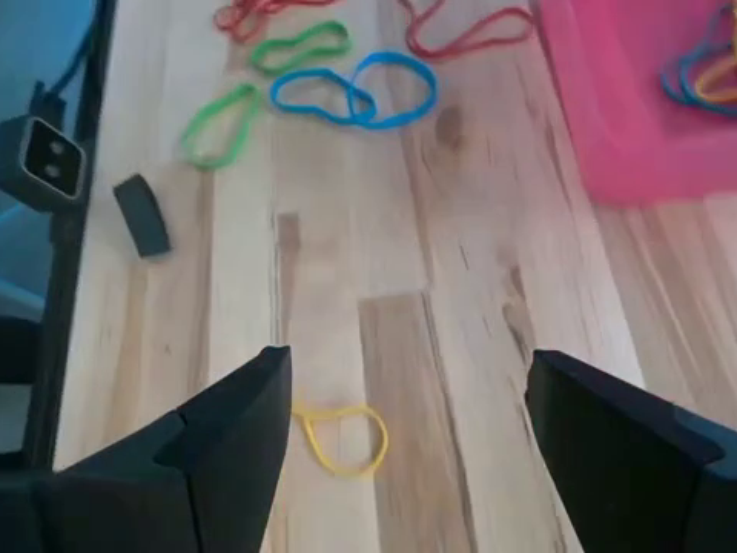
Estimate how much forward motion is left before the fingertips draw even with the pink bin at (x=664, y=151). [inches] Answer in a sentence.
The fingertips would draw level with the pink bin after a forward move of 4.5 inches.
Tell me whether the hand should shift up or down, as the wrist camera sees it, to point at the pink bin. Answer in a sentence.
For the fingers to point right at the pink bin, the wrist-cam view says move up.
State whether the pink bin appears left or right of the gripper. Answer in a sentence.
To line up with the pink bin, the gripper must shift right.
